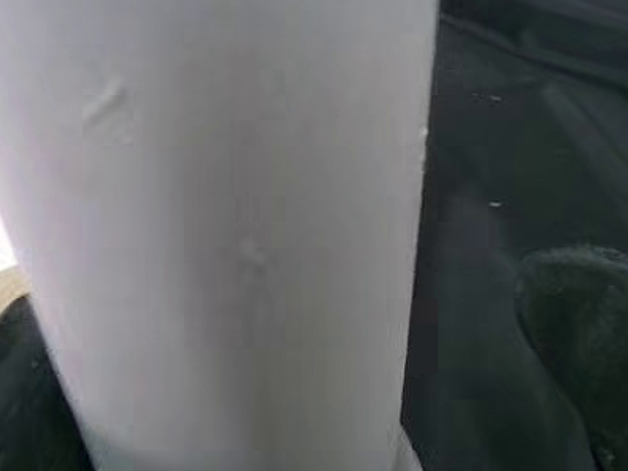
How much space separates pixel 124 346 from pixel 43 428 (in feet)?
0.047

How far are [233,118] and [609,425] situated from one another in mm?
57

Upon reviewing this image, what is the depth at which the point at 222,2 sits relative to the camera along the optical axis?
0.045 m

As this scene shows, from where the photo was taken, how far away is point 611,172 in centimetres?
28.6

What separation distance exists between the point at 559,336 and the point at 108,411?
0.058 meters

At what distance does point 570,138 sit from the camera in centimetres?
29.8

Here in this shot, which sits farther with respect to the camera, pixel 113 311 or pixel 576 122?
pixel 576 122

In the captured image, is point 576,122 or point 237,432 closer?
point 237,432

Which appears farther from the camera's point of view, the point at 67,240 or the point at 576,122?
the point at 576,122

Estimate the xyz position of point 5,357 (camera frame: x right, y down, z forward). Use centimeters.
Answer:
(-3.1, 1.2, 6.3)

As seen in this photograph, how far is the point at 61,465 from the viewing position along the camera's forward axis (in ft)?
0.211

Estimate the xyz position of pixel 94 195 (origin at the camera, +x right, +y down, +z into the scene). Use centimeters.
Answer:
(-1.7, -0.3, 5.0)

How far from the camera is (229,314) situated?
5.3 centimetres

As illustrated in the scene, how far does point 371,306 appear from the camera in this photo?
0.060 meters

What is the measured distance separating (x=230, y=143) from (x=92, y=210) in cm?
1.2

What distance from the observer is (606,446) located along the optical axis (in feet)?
0.247

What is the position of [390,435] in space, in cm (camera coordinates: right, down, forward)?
(0.9, 2.3, 7.5)

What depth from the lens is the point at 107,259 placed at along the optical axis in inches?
2.05

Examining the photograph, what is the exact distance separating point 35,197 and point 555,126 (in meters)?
0.291

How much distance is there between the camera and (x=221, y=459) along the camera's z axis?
0.199ft
